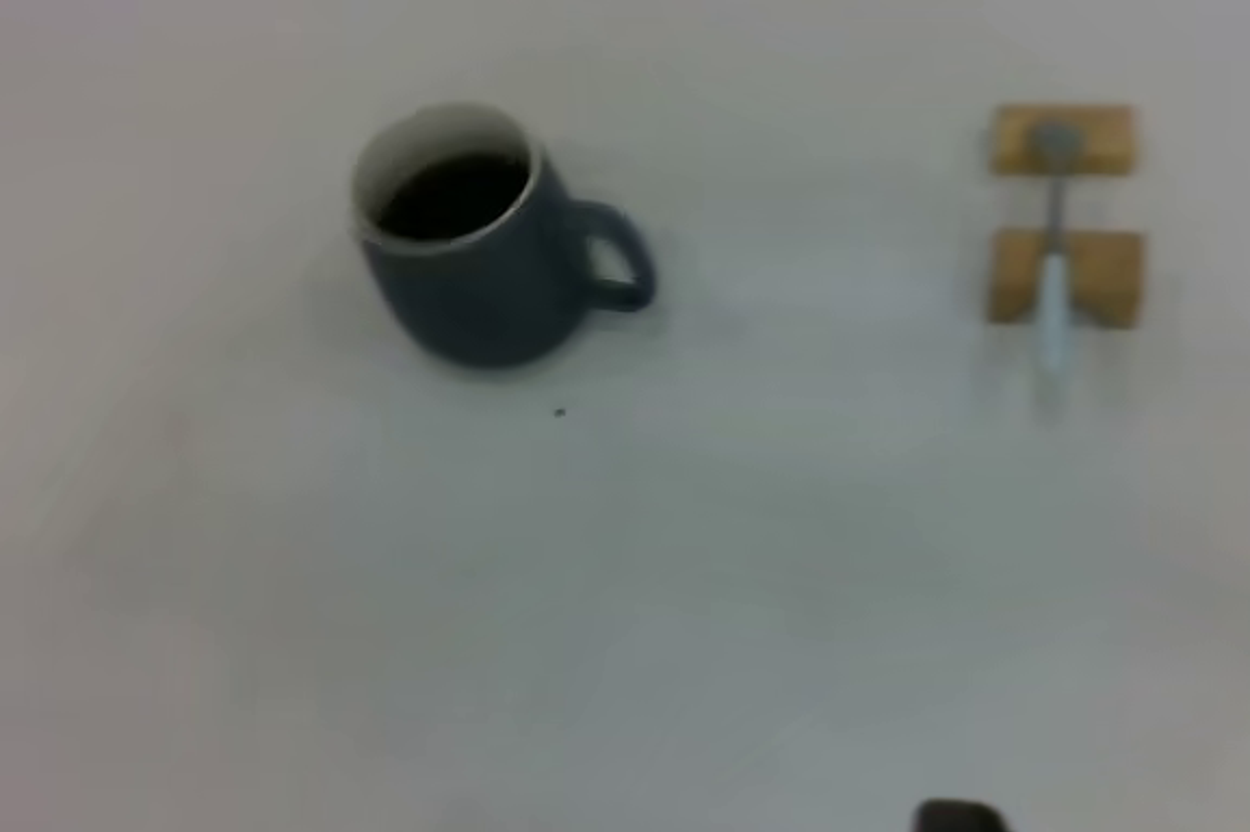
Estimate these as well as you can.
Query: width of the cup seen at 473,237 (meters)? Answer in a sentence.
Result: The breadth of the cup seen at 473,237 is about 0.086 meters.
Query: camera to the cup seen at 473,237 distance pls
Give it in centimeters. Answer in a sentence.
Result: The distance from the camera to the cup seen at 473,237 is 51.2 centimeters.
